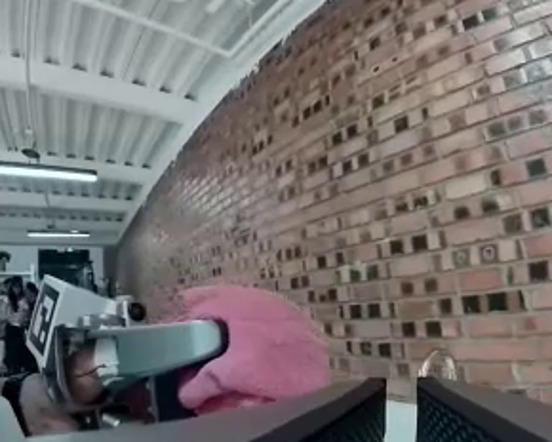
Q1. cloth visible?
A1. yep

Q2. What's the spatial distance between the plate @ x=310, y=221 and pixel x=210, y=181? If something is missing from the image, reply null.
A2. null

